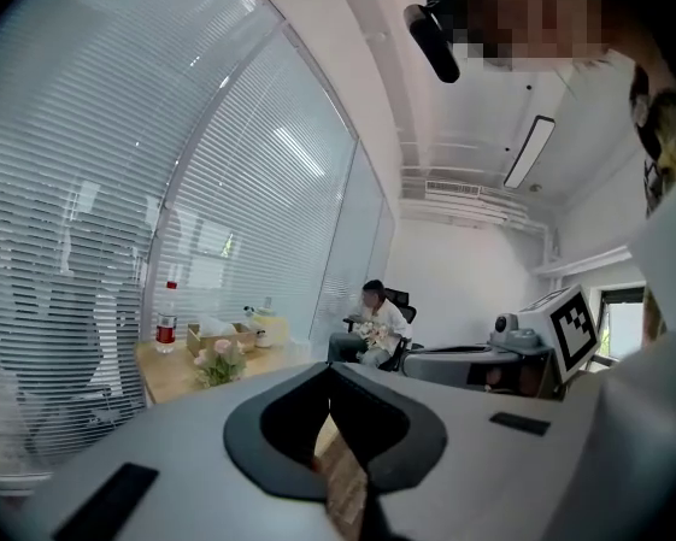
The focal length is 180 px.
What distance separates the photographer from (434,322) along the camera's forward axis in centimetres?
276.1

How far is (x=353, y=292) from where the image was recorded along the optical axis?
195.4cm

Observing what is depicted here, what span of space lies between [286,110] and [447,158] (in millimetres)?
2695

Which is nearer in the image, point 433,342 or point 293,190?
point 293,190

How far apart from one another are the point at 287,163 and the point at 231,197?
0.373m

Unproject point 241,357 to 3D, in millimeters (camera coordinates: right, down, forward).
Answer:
(-251, 228, 410)

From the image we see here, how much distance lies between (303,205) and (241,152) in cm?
45.6

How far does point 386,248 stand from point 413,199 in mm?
1018

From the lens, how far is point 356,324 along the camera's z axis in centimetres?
171.7

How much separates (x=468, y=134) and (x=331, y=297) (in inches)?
108.22

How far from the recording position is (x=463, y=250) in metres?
2.852

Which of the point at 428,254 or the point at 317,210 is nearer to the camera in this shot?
the point at 317,210

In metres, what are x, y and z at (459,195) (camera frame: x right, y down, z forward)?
(1.938, -1.194, 2.502)

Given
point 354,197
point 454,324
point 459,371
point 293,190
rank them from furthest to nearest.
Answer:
point 454,324 > point 354,197 > point 293,190 > point 459,371

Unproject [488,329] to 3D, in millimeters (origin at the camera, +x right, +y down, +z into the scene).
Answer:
(2484, 946, 2436)

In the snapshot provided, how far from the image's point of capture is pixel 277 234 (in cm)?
89.6

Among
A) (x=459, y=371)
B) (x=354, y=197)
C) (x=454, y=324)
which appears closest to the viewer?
(x=459, y=371)

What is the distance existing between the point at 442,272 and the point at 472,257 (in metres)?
0.624

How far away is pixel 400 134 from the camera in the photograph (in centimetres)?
227.7

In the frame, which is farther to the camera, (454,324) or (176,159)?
(454,324)

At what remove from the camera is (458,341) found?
8.395 feet

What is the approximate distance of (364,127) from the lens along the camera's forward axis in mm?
1421

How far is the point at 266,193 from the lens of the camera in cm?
78.6
